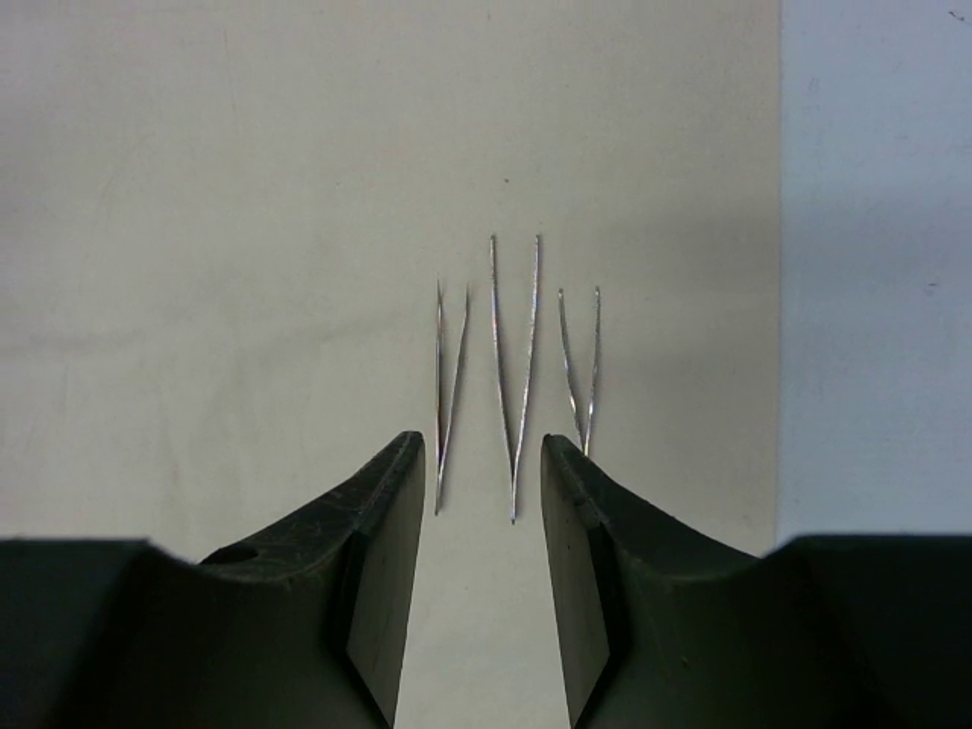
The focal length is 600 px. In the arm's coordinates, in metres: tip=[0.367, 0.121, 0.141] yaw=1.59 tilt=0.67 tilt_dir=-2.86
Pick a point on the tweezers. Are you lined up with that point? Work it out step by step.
Tweezers: pixel (527, 381)
Spot straight below the gripper: (533, 341)
Error right in the image ≈ -0.001 m
Error up in the image ≈ -0.019 m
Image right, in the arm's axes = (cos(yaw), sin(yaw)) = (cos(1.59), sin(1.59)) = (-0.019, 1.000)
Image up, in the arm's axes = (-sin(yaw), cos(yaw)) = (-1.000, -0.019)
Move = error right × image right + error up × image up = -0.001 × (-0.019, 1.000) + (-0.019) × (-1.000, -0.019) = (0.019, -0.001) m
New position = tip + move = (0.367, 0.121) + (0.019, -0.001) = (0.386, 0.120) m
Distance to move = √(0.019² + (-0.001)²) = 0.019 m
Lined up (within 0.02 m)? 0.019 < 0.02, so yes
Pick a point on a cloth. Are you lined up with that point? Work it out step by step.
Cloth: pixel (230, 228)
Spot straight below the gripper: (533, 341)
Error right in the image ≈ -0.151 m
Error up in the image ≈ 0.050 m
Image right, in the arm's axes = (cos(yaw), sin(yaw)) = (cos(1.59), sin(1.59)) = (-0.019, 1.000)
Image up, in the arm's axes = (-sin(yaw), cos(yaw)) = (-1.000, -0.019)
Move = error right × image right + error up × image up = -0.151 × (-0.019, 1.000) + 0.050 × (-1.000, -0.019) = (-0.047, -0.152) m
New position = tip + move = (0.367, 0.121) + (-0.047, -0.152) = (0.320, -0.031) m
Distance to move = √((-0.047)² + (-0.152)²) = 0.159 m
Lined up (within 0.02 m)? 0.159 ≥ 0.02, so no
